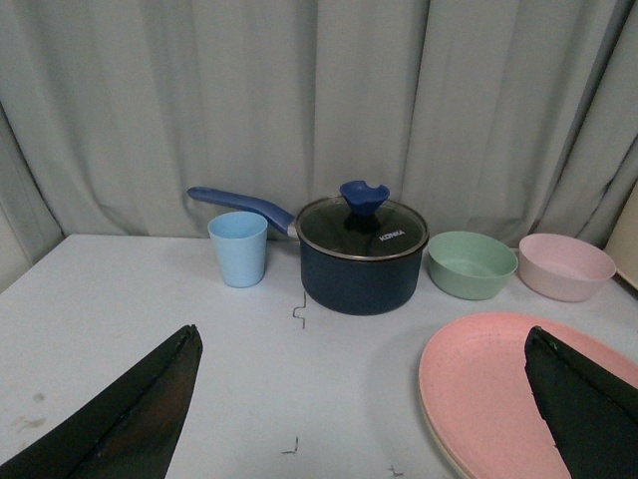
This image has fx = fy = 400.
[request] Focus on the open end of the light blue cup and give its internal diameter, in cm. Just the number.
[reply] 6.8
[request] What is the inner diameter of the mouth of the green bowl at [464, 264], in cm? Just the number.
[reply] 11.4
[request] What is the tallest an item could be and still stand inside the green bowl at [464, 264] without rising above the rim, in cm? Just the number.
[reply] 4.1
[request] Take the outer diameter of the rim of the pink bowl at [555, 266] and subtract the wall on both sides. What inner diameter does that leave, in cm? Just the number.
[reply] 11.6
